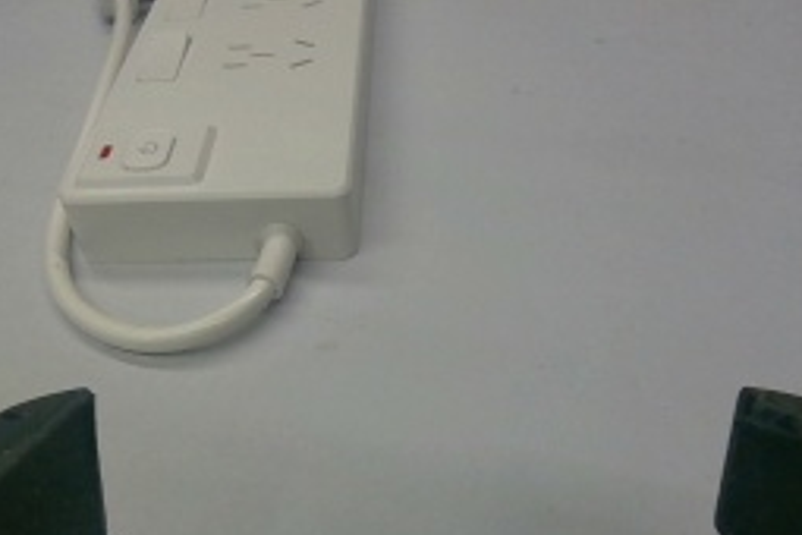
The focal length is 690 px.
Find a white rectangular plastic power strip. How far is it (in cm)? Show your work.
Pixel: (218, 155)
Edges: (92, 129), (360, 129)
Size in the image = 360 − 92 = 268 px
Physical size ≈ 8.6 cm
Depth = focal length × physical size ÷ size in the image = 690 × 8.6 ÷ 268 = 22.1 cm
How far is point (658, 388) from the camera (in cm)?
17.4
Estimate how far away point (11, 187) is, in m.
0.246
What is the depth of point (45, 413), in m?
0.082
